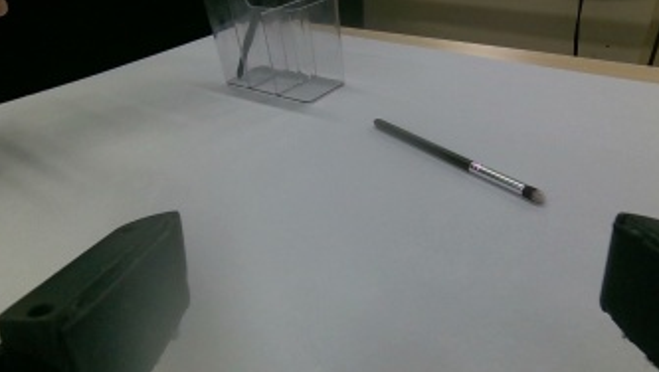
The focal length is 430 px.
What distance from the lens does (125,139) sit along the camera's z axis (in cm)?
39.4

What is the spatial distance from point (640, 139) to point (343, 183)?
0.21 meters

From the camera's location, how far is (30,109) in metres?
0.49

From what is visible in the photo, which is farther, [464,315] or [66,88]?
[66,88]

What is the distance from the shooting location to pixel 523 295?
195 millimetres

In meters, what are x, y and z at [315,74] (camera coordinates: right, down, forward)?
(-0.012, -0.104, 0.406)

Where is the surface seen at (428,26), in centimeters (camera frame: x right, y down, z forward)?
(37.0, -59.2, 159.2)

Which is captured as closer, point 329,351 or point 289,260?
point 329,351

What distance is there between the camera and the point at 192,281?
0.770 feet

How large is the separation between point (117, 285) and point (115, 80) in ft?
1.79

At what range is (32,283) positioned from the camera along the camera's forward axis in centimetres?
24.9

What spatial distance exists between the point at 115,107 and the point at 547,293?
1.441 ft

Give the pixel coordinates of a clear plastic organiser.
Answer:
[276,36]

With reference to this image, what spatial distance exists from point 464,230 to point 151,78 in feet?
1.44

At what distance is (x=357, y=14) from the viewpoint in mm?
1367

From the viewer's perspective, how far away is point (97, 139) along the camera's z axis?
401mm

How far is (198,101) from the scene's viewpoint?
1.467 ft

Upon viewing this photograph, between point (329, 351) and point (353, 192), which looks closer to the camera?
point (329, 351)
